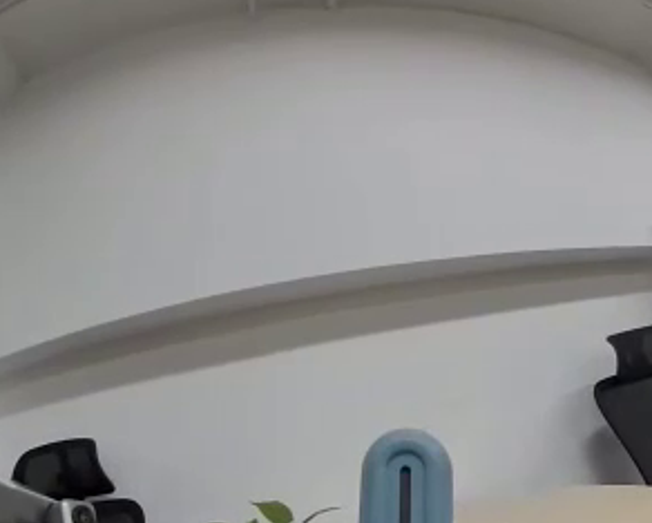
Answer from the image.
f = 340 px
Seen from the camera, the spot at pixel (644,267) lies at a depth of 1165 mm.
The depth of the spot at pixel (503,155) is 1216 mm.
From where the picture was taken, the spot at pixel (644,300) is about 1086 mm away.
Of the spot at pixel (416,90) and the spot at pixel (577,466), the more remote from the camera is the spot at pixel (416,90).
Looking through the camera, the spot at pixel (128,222) is about 1092 mm away.
The camera sees the spot at pixel (365,188) at a depth of 1119 mm.
The vector from the spot at pixel (503,155) to the spot at pixel (644,300) has a length of 902 mm.
